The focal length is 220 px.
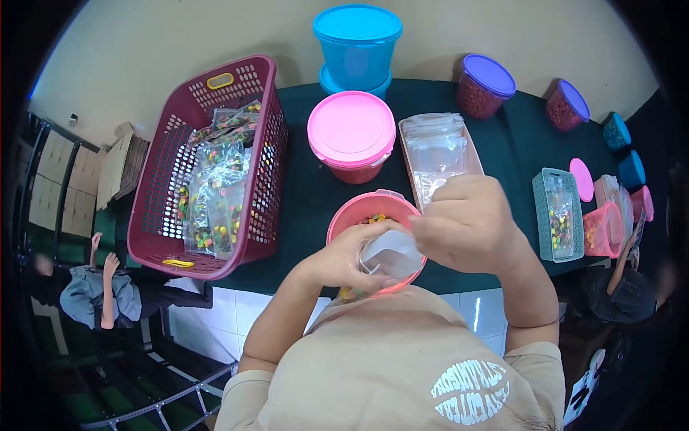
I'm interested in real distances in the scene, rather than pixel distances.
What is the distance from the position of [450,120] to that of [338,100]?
35.6 centimetres

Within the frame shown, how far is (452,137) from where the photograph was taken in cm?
59.8

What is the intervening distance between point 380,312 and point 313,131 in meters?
0.42

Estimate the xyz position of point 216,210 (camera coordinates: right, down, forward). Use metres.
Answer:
(-0.370, -0.024, 0.540)

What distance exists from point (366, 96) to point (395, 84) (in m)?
0.35

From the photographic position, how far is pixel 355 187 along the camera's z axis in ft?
2.34

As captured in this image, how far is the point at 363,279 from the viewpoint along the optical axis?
232 millimetres

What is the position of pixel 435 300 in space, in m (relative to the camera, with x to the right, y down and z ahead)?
(0.183, 0.171, 0.417)

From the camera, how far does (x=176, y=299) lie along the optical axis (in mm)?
1253

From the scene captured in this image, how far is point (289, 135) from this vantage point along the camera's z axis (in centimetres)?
69.2

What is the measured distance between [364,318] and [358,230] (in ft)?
0.49

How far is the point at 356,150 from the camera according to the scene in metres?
0.47

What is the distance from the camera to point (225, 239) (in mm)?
521

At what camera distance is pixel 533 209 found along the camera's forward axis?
58.9 cm

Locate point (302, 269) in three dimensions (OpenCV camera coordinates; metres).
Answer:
(-0.059, 0.065, 0.273)

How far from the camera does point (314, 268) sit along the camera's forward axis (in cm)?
26.3

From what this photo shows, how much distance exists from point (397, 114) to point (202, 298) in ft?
6.00
